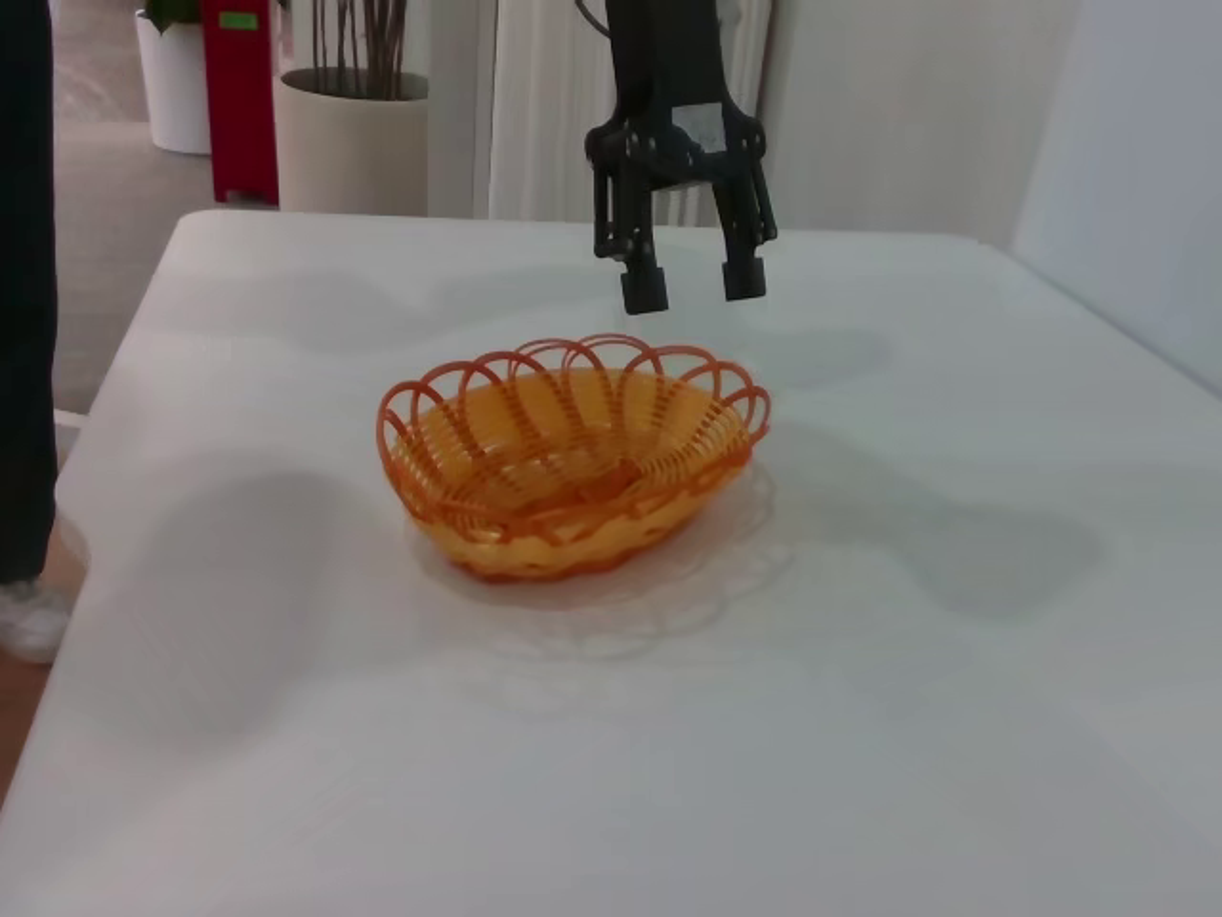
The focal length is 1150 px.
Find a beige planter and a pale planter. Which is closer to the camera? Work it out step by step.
Beige planter: pixel (350, 153), depth ≈ 248.9 cm
Pale planter: pixel (172, 58), depth ≈ 337.8 cm
Compare the depths: 248.9 < 337.8
Closer to the camera: beige planter
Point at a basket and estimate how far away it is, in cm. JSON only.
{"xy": [558, 463], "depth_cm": 51.3}
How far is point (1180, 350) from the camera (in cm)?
72.8
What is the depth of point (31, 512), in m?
1.49
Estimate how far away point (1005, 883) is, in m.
0.33
